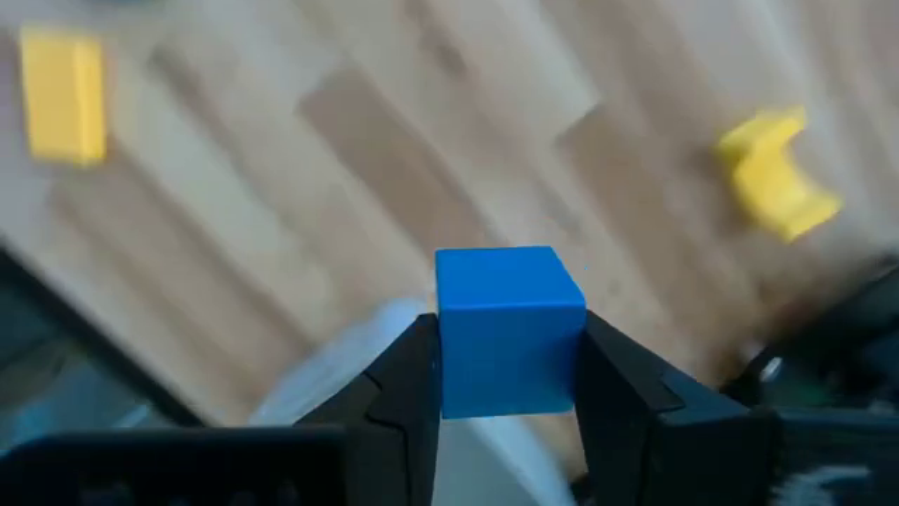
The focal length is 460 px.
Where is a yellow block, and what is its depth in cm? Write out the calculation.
Position in the image: (61, 54)
Edge pixels: (60, 29), (66, 160)
Size in pixels = √((66 - 60)² + (160 - 29)²) = 131 px
Physical size ≈ 6.3 cm
Depth = focal length · physical size / size in pixels = 460 · 6.3 / 131 = 22.1 cm
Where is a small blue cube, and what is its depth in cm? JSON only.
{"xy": [510, 297], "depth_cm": 9.5}
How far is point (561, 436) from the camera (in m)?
0.315
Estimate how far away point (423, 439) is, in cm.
8.3
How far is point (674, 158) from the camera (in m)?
0.259
